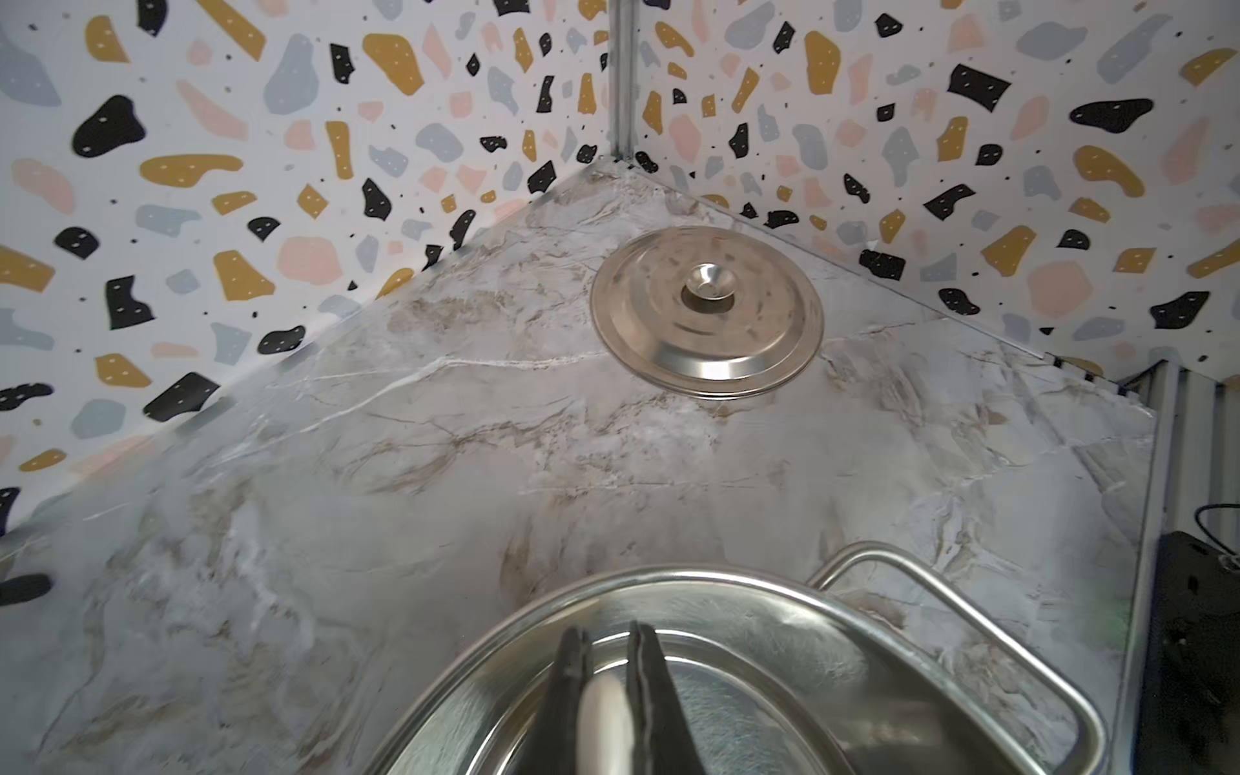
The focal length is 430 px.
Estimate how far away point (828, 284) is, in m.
0.517
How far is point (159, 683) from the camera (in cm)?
29.6
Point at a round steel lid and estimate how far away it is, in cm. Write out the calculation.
Position in the image: (704, 305)
Endpoints: (594, 280), (820, 343)
Size in pixels = √((820 − 594)² + (343 − 280)²) = 235 px
True size ≈ 26.0 cm
Depth = focal length × true size / size in pixels = 430 × 26.0 / 235 = 47.6 cm
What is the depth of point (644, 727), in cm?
6.8
